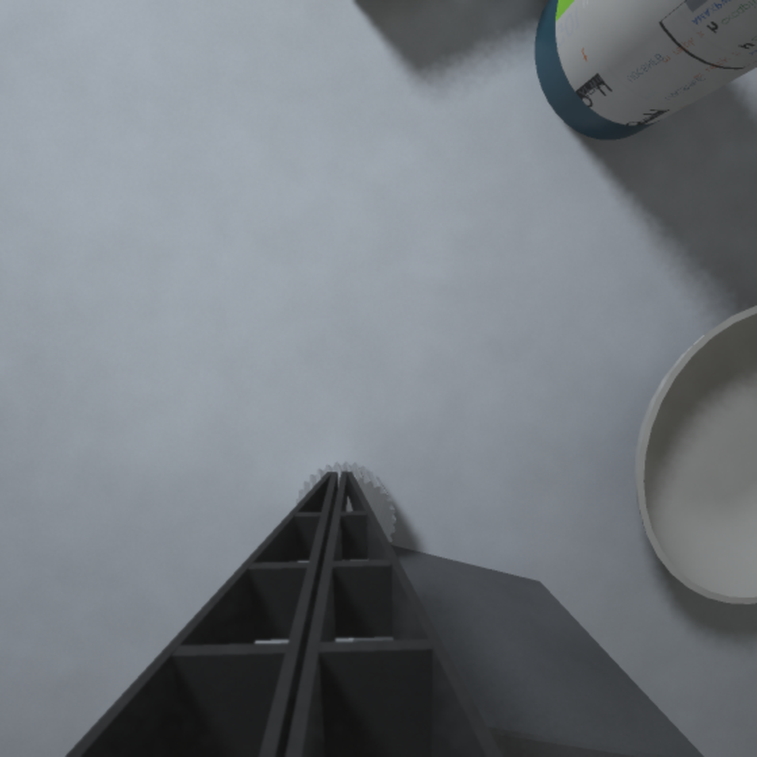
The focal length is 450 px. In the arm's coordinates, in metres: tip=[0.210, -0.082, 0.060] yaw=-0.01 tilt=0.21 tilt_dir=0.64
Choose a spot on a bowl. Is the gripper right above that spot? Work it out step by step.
Bowl: pixel (704, 464)
Where the gripper would land: (325, 427)
Offset right in the image: about 0.178 m
Offset up in the image: about -0.028 m
Image right, in the arm's axes = (cos(yaw), sin(yaw)) = (cos(-0.01), sin(-0.01)) = (1.000, -0.010)
Image up, in the arm's axes = (-sin(yaw), cos(yaw)) = (0.010, 1.000)
Move = offset right * image right + offset up * image up = 0.178 * (1.000, -0.010) + (-0.028) * (0.010, 1.000) = (0.178, -0.030) m
Target = tip + move = (0.210, -0.082) + (0.178, -0.030) = (0.388, -0.112) m
Distance to move = sqrt(0.178^2 + (-0.030)^2) = 0.181 m
Lined up (within 0.02 m)? 0.181 >= 0.02, so no
